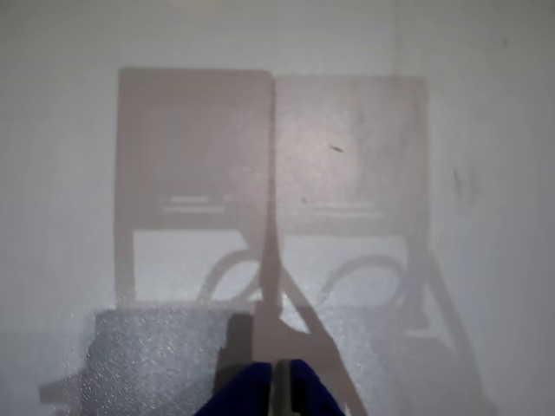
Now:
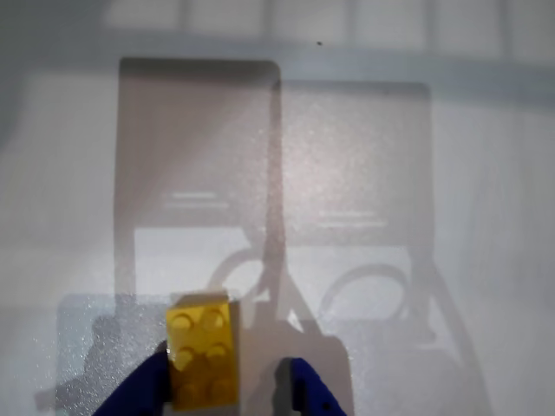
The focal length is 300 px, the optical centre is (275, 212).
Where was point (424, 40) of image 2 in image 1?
out of view
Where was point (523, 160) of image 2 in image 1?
out of view
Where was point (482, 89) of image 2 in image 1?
out of view
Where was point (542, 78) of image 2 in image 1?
out of view
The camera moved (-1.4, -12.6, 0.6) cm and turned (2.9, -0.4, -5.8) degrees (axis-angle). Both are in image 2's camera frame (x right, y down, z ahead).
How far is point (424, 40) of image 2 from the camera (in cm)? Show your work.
In image 1: out of view, so can't triangulate
Depth ≈ 14.7 cm
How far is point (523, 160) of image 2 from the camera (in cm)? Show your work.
In image 1: out of view, so can't triangulate
Depth ≈ 14.3 cm
